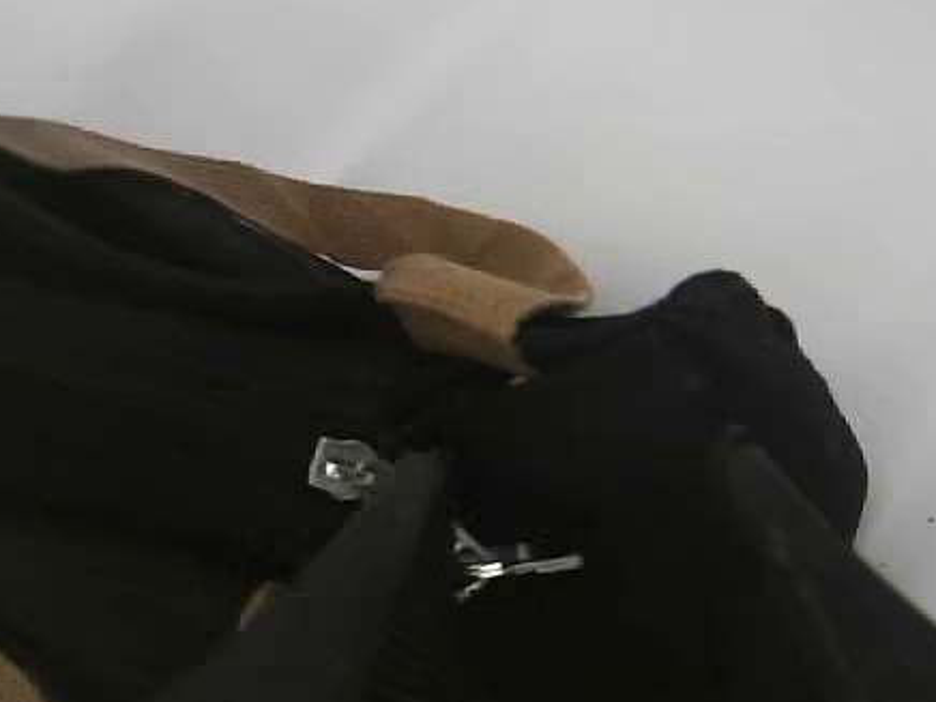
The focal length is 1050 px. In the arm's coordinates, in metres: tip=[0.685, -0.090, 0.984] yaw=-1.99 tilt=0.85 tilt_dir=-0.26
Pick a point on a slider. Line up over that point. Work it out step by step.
Slider: at (351, 464)
Going straight down, the gripper lands at: (701, 679)
Error right in the image ≈ -0.037 m
Error up in the image ≈ 0.016 m
Image right, in the arm's axes = (cos(yaw), sin(yaw)) = (cos(-1.99), sin(-1.99)) = (-0.407, -0.913)
Image up, in the arm's axes = (-sin(yaw), cos(yaw)) = (0.913, -0.407)
Move = error right · image right + error up · image up = -0.037 · (-0.407, -0.913) + 0.016 · (0.913, -0.407) = (0.030, 0.027) m
Target = tip + move = (0.685, -0.090) + (0.030, 0.027) = (0.715, -0.063) m
Distance to move = √(0.030² + 0.027²) = 0.040 m
Lined up already (within 0.02 m)? 0.040 ≥ 0.02, so no
